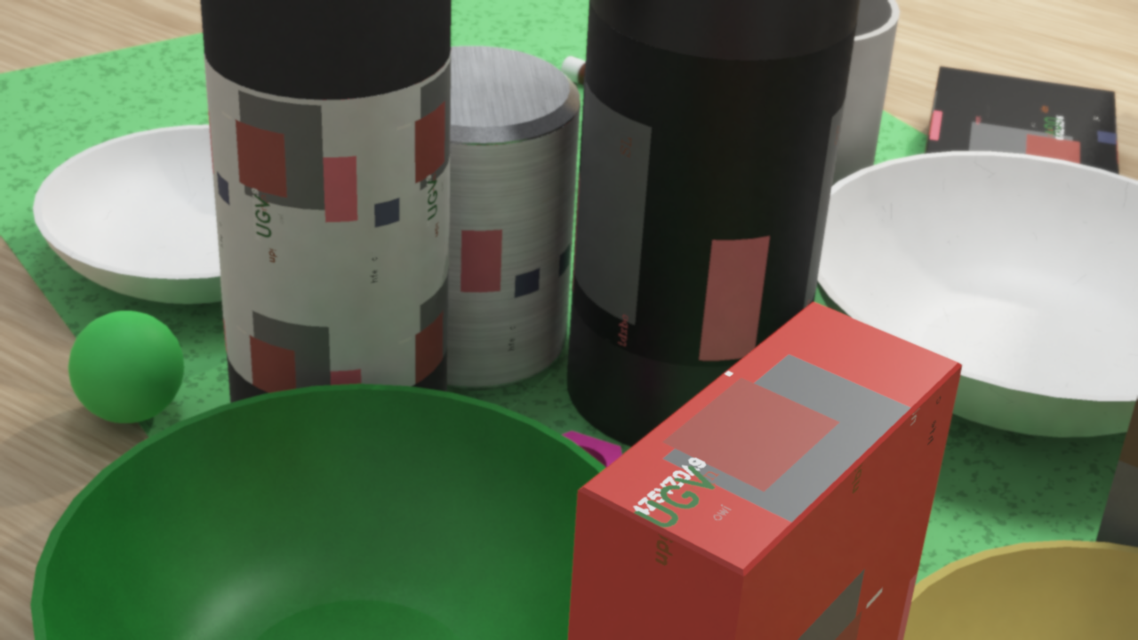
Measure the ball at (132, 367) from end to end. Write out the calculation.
True size ≈ 3.9 cm
Opposite edges: (68, 367), (183, 367)
Apparent size = 183 - 68 = 115 px
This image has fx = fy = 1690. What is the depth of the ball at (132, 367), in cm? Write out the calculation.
Distance from the camera = focal length · true size / apparent size = 1690 · 3.9 / 115 = 57.3 cm
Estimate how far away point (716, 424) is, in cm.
34.5
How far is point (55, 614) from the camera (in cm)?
46.1
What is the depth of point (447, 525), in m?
0.541
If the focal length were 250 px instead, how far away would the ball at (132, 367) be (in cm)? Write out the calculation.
Distance from the camera = focal length · true size / apparent size = 250 · 3.9 / 115 = 8.5 cm
